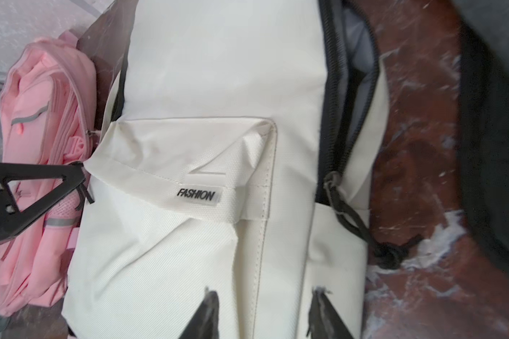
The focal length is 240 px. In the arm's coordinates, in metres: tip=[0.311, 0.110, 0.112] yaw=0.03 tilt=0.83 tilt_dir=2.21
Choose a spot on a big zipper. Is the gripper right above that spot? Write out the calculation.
Big zipper: at (327, 95)
Where the gripper would land: (315, 271)
Gap right in the picture ~ 0.011 m
Gap up in the picture ~ 0.102 m
Picture right, in the arm's axes = (cos(yaw), sin(yaw)) = (cos(0.03), sin(0.03)) = (1.000, 0.030)
Picture up, in the arm's axes = (-sin(yaw), cos(yaw)) = (-0.030, 1.000)
Move = gap right * picture right + gap up * picture up = 0.011 * (1.000, 0.030) + 0.102 * (-0.030, 1.000) = (0.008, 0.102) m
Target = tip + move = (0.311, 0.110) + (0.008, 0.102) = (0.319, 0.212) m
Distance to move = sqrt(0.008**2 + 0.102**2) = 0.102 m
Lined up (within 0.02 m)? 0.102 >= 0.02, so no
